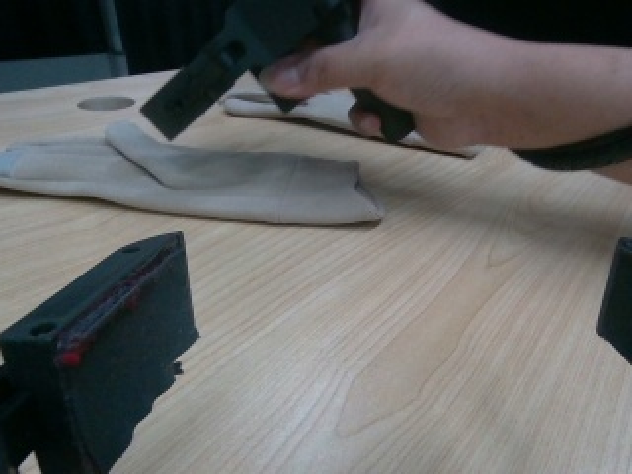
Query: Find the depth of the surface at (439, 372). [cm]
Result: 16.4 cm
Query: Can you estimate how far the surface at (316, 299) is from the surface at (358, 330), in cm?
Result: 2.7 cm
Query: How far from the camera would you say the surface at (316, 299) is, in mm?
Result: 199 mm
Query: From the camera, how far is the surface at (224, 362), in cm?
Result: 16.7 cm
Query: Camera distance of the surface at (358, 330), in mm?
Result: 182 mm
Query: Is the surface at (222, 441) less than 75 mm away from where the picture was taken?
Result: no
